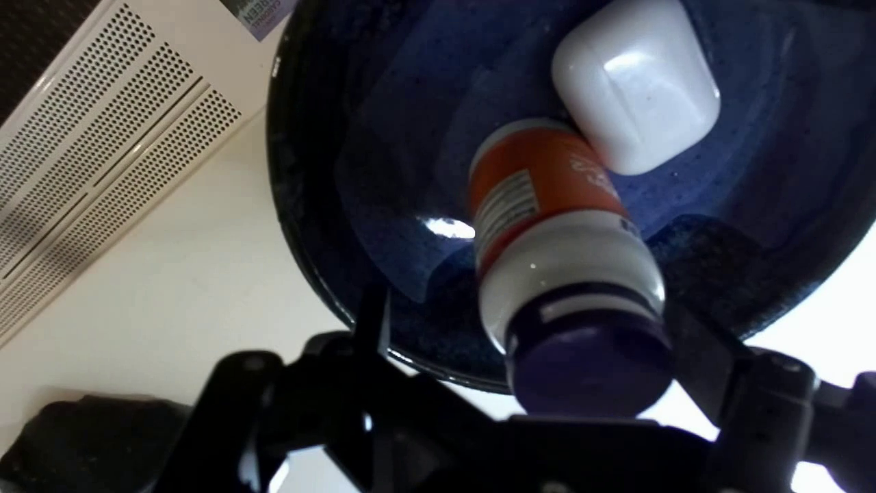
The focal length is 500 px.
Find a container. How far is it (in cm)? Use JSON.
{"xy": [570, 289], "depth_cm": 13.1}
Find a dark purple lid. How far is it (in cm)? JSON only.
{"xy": [591, 357], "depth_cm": 12.6}
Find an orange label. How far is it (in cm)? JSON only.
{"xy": [539, 177], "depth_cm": 16.1}
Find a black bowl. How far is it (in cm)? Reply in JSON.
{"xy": [408, 74], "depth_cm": 16.8}
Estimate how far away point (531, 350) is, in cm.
12.6
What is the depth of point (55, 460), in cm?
29.1
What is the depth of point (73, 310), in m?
0.263
